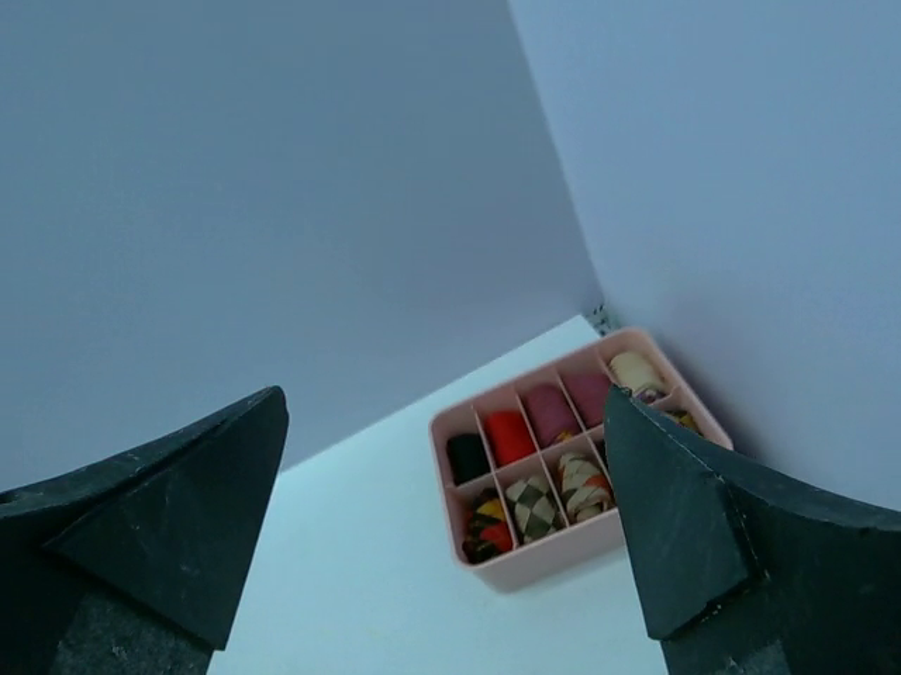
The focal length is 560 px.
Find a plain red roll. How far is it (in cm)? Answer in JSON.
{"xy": [504, 425], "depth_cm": 71.6}
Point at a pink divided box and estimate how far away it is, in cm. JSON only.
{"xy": [577, 542], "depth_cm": 57.1}
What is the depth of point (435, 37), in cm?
62.1
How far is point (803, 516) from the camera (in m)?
0.067
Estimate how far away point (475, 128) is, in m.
0.690
